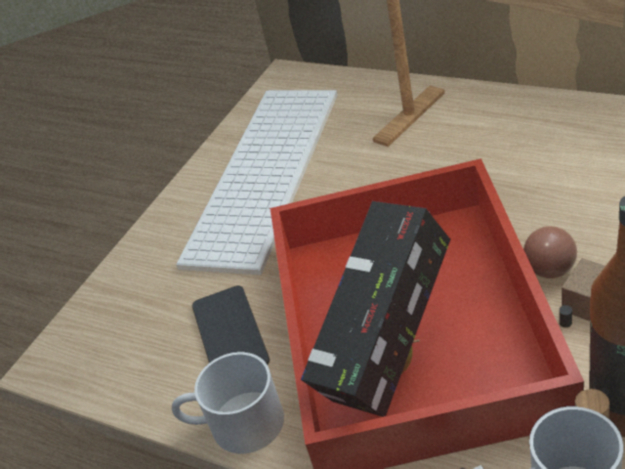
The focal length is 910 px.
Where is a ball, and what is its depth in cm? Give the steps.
Location: (551, 251)
Opposite edges: (541, 228), (563, 275)
Size in pixels = sqrt((563 - 541)^2 + (275 - 228)^2) = 52 px
Real size ≈ 6.4 cm
Depth = focal length * real size / size in pixels = 910 * 6.4 / 52 = 112.0 cm
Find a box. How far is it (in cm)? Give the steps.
Location: (377, 308)
Opposite edges: (340, 404), (413, 206)
Size in pixels = sqrt((413 - 340)^2 + (404 - 206)^2) = 211 px
Real size ≈ 23.2 cm
Depth = focal length * real size / size in pixels = 910 * 23.2 / 211 = 100.1 cm
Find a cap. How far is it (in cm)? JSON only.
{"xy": [565, 316], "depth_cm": 108.7}
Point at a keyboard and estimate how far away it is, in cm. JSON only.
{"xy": [258, 183], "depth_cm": 140.4}
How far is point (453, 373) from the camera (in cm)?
108.0
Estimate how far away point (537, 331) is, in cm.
107.5
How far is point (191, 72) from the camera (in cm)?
329.4
